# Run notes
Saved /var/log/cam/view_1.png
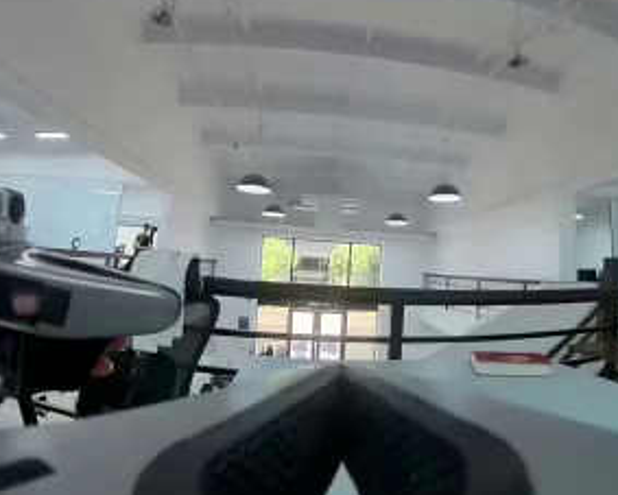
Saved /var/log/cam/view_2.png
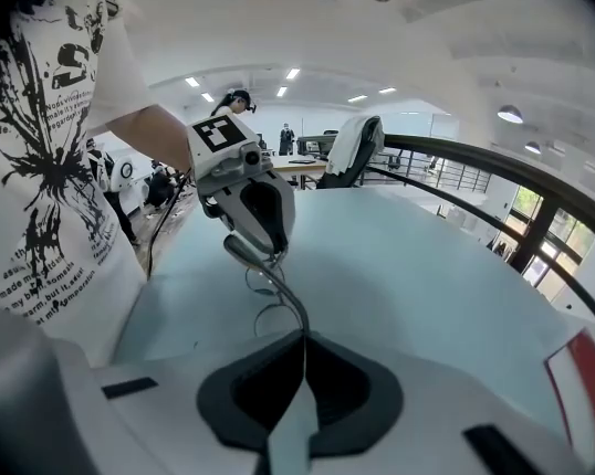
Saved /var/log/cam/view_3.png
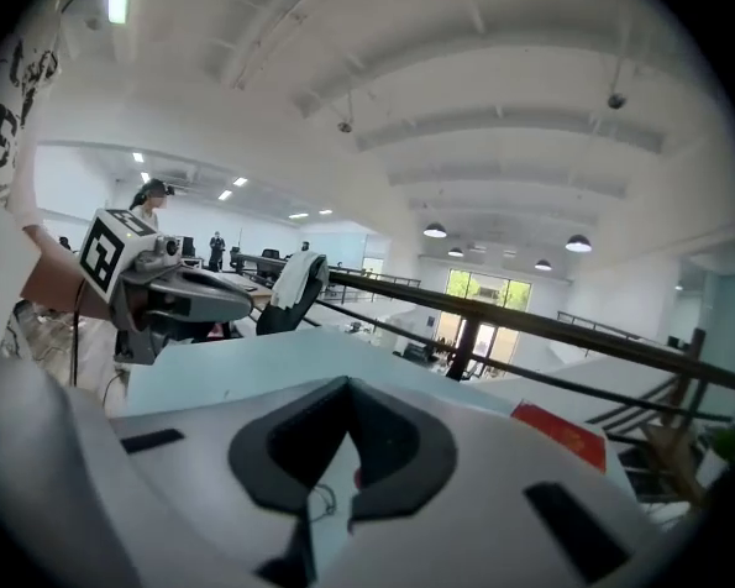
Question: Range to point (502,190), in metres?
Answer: 3.67 m.

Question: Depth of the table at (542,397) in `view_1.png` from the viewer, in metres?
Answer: 0.80 m.

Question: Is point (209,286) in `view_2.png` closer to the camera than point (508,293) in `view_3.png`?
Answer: Yes.

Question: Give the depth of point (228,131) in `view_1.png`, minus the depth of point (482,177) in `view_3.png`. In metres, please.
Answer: 2.43 m.

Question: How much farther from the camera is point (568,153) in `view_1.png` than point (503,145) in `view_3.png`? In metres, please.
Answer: 1.19 m.

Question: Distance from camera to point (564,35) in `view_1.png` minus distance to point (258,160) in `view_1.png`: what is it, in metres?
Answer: -3.98 m.

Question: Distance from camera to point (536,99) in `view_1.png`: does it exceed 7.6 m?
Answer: No.

